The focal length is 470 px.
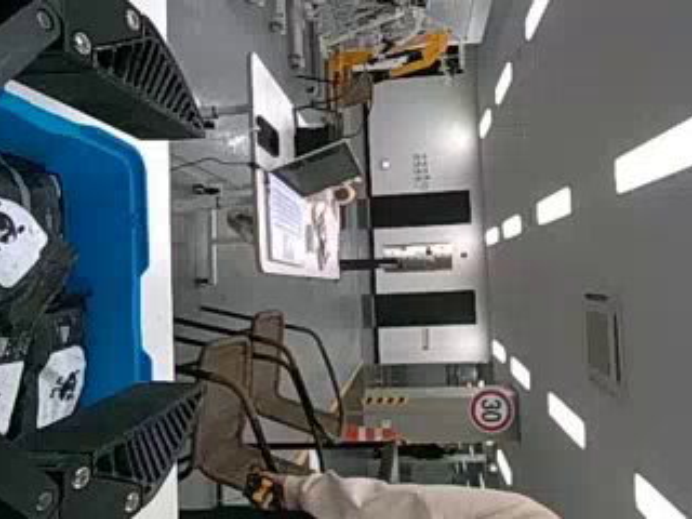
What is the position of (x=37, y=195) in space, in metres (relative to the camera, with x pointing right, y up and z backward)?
(-0.259, 0.054, -0.407)

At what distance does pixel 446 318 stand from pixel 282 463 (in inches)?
278.17

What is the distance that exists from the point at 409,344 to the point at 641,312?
213.93 inches

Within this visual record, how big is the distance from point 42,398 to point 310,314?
4518 millimetres

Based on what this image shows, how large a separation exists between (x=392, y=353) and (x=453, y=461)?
2.548 m

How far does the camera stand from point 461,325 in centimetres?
839.8

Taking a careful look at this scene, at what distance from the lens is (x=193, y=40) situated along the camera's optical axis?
2.530m

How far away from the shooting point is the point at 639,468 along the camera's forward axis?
3469 mm

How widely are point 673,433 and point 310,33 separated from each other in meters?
4.970

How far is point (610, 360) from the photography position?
3.824 meters

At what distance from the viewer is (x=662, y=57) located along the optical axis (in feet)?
9.332

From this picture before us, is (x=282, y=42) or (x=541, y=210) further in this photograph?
(x=541, y=210)

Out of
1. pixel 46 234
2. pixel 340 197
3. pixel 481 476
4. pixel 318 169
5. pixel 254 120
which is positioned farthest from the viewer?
pixel 481 476

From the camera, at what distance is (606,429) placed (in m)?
4.067

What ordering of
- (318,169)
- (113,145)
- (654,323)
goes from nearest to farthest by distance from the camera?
(113,145), (318,169), (654,323)

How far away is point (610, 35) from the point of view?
11.704 ft

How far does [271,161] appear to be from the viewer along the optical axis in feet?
4.436

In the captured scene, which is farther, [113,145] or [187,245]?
[187,245]

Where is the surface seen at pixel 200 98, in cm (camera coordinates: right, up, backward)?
(-78.7, 87.3, -257.8)

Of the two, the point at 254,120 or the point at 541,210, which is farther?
the point at 541,210

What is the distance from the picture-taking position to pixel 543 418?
6.115 meters

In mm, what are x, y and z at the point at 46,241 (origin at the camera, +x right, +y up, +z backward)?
(-237, 15, -384)

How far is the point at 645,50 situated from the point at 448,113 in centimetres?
503.8
